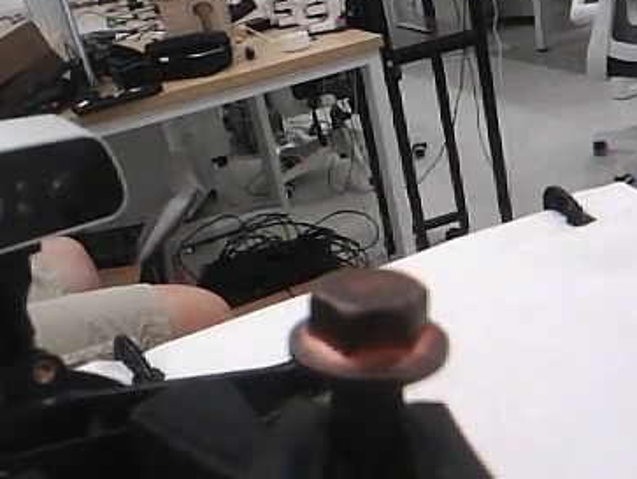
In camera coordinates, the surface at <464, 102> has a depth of 2.73 metres.
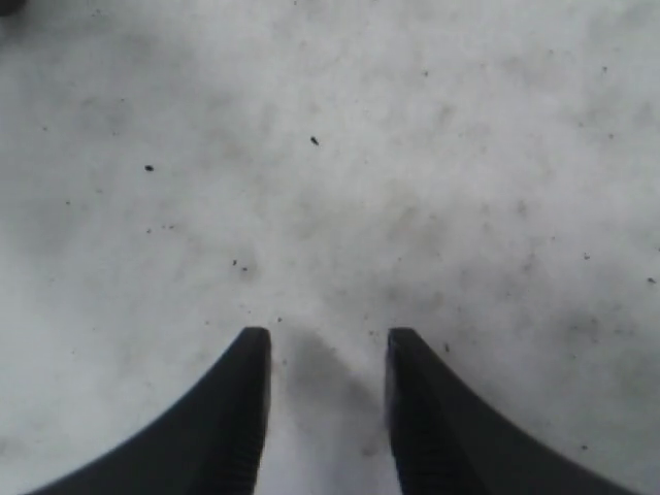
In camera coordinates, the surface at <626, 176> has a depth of 0.15 metres.
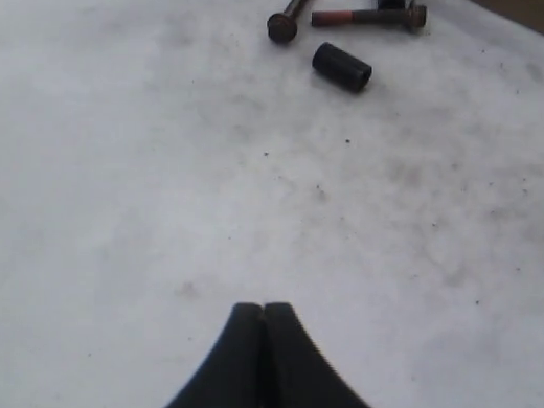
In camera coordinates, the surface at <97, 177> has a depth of 0.28 metres.
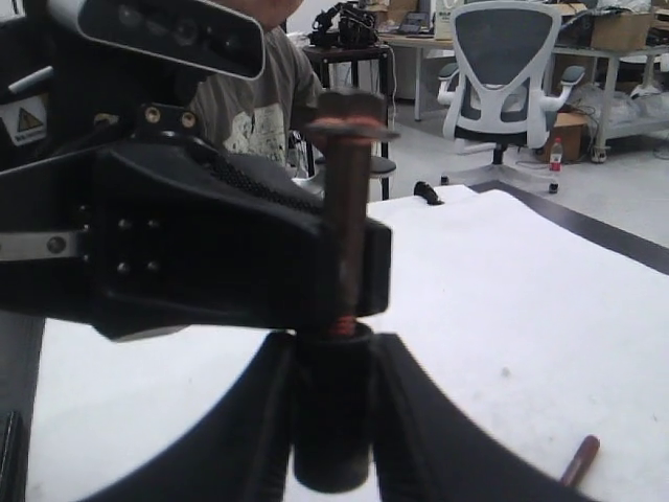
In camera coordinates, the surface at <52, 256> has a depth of 0.14 metres.
